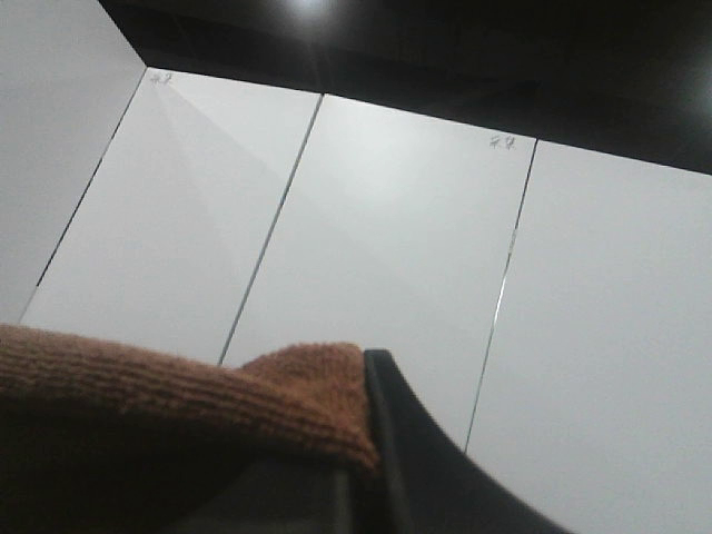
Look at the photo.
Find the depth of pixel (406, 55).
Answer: 254.5 centimetres
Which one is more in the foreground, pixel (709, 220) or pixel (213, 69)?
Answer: pixel (709, 220)
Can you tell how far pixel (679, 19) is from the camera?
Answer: 206.0 centimetres
